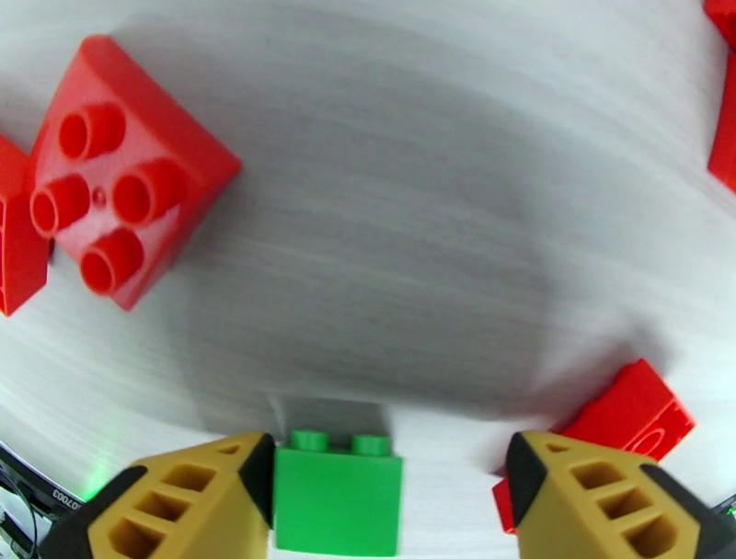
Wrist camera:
the green lego at pixel 338,506 camera distance (meters): 0.075
nearer of the spot at pixel 535,185 and the spot at pixel 179,171: spot at pixel 179,171
the spot at pixel 357,142 depth value (meters): 0.067
the spot at pixel 645,363 depth from viewpoint (meters): 0.086
3D dist the green lego at pixel 338,506 to the spot at pixel 357,142 (meters): 0.077
camera-to-spot at pixel 612,120 distance (meters): 0.067
